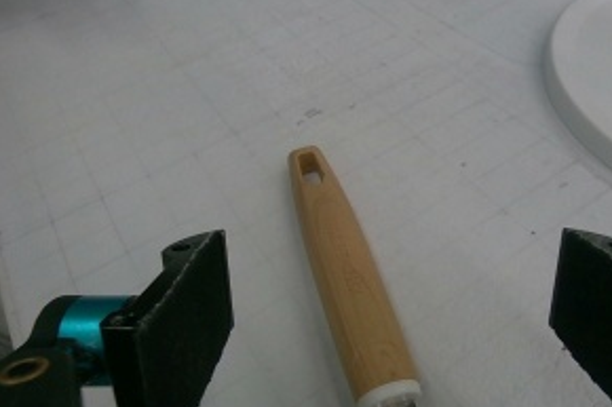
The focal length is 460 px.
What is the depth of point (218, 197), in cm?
21.0
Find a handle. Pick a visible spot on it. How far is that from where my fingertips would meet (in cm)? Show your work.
Where the fingertips would meet: at (379, 266), depth ≈ 11.2 cm
Handle: at (372, 351), depth ≈ 14.3 cm
Forward = object depth − fingertip depth = 14.3 − 11.2 = 3.1 cm
Right of the fingertips ≈ 0.0 cm
Down from the fingertips ≈ 2.8 cm
Total distance = √(forward² + right² + down²) = √(3.1² + 0.0² + 2.8²) = 4.2 cm
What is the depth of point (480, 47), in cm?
26.7
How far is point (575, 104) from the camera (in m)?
0.216
